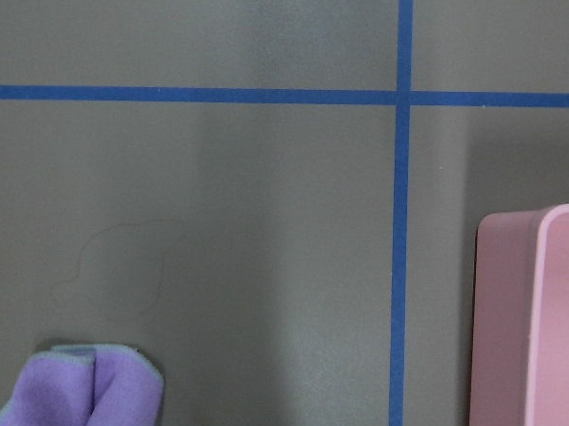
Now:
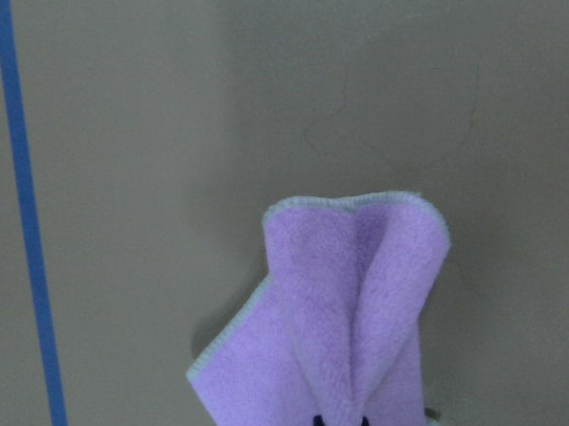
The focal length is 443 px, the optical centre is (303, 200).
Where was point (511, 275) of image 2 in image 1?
[182, 395]
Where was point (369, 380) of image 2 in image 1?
out of view
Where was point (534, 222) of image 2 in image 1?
[197, 360]
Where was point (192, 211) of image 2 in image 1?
out of view
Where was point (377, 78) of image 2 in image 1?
[101, 258]
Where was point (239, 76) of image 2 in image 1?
[10, 247]
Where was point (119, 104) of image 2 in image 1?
out of view
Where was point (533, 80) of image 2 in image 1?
[197, 269]
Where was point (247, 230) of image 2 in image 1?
[7, 352]
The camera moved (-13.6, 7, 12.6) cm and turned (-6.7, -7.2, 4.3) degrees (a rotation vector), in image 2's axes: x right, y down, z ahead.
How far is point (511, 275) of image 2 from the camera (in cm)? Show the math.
In image 1: (182, 395)
Lens distortion: small
With the camera's turn undone = (182, 395) rotated by (6.7, 7.2, -4.3) degrees = (256, 338)
Disparity in x = 256 − 511 = -255 px
Pixels from centre = 256 − 303 = -47 px
Depth = (focal length × move right − pixels from centre × move ahead) ÷ disparity = (443 × (-13.6) − (-47) × 12.6) ÷ (-255) = (-6024.8 − (-592.2)) ÷ (-255) = -5432.6 ÷ (-255) = 21.3 cm
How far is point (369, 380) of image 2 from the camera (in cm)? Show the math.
In image 1: out of view, so can't triangulate
Depth by eye ≈ 15.6 cm
